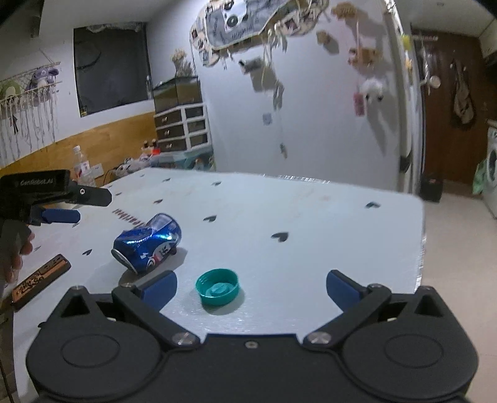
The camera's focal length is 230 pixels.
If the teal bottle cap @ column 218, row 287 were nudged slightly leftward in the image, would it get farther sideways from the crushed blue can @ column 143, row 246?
No
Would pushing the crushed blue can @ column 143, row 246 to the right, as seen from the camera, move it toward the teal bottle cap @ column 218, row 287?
Yes
